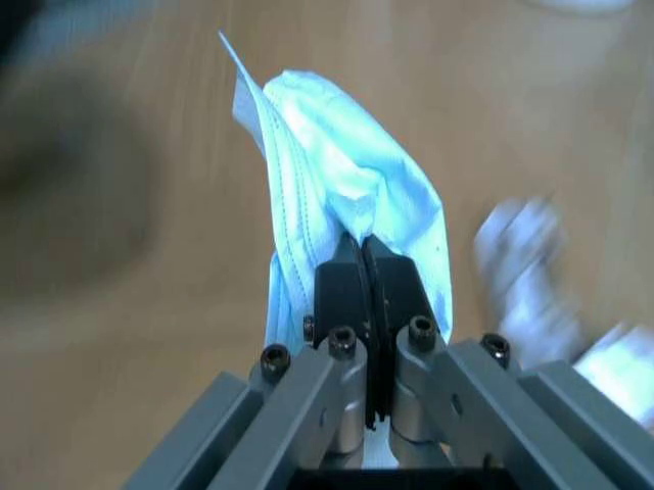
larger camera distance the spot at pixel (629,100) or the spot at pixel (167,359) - the spot at pixel (629,100)
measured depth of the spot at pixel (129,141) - 0.449 meters
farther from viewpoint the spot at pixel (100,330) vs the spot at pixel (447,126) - the spot at pixel (447,126)
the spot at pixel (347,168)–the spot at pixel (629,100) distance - 0.624 meters
